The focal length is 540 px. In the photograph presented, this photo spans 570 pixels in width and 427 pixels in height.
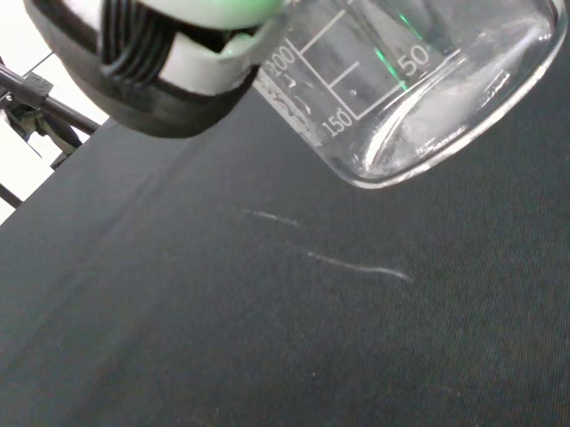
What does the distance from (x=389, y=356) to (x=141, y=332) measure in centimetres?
14.3

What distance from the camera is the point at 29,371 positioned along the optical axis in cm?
30.9

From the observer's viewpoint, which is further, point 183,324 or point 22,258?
point 22,258

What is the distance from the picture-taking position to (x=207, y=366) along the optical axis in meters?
0.228

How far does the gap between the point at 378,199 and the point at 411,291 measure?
0.063 metres

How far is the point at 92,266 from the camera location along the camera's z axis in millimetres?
370

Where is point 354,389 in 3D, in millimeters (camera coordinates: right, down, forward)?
(22, 58, 179)

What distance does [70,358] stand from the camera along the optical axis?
0.294 m

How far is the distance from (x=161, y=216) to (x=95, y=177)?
184mm

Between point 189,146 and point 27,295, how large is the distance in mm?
164

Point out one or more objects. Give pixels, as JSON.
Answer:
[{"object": "held beaker", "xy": [419, 88]}]

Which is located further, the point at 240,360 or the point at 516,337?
the point at 240,360

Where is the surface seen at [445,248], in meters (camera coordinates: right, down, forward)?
(0.059, 0.013, 0.205)

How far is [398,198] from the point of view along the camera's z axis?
0.243 m

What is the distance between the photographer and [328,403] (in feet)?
0.594

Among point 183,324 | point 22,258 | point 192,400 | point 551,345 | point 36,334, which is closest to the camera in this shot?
point 551,345

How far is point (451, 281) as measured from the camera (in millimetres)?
191

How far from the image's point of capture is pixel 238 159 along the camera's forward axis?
1.222 ft
